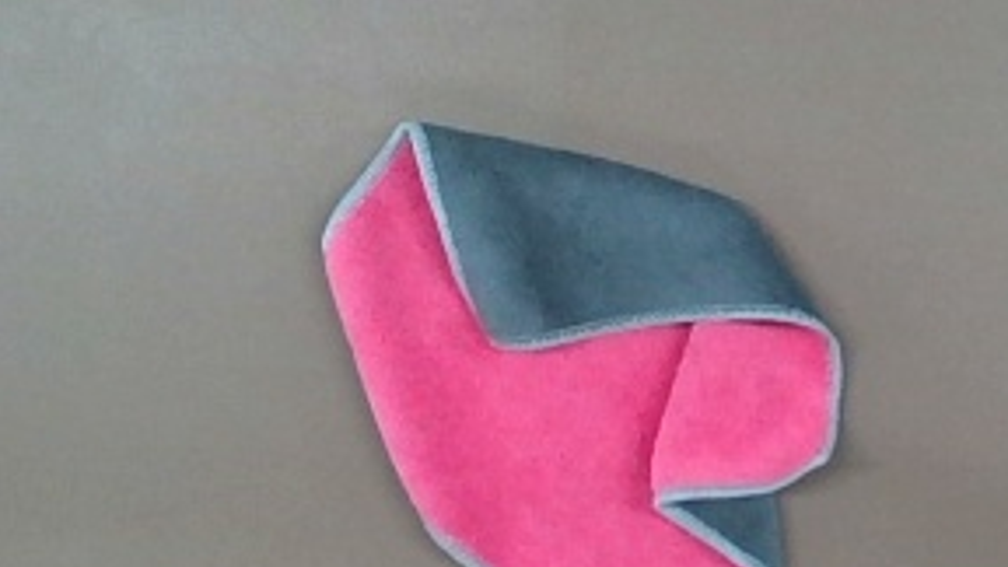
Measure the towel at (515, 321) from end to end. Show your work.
True size ≈ 22.3 cm
Edges: (348, 193), (782, 525)
Apparent size = sqrt((782 - 348)^2 + (525 - 193)^2) = 546 px
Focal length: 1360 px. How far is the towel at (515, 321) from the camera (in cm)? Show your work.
Distance from the camera = focal length * true size / apparent size = 1360 * 22.3 / 546 = 55.5 cm
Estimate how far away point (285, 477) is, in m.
0.572
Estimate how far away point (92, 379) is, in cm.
56.6
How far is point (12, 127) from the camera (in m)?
0.547
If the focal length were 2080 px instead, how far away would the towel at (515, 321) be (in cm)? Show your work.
Distance from the camera = focal length * true size / apparent size = 2080 * 22.3 / 546 = 85.0 cm
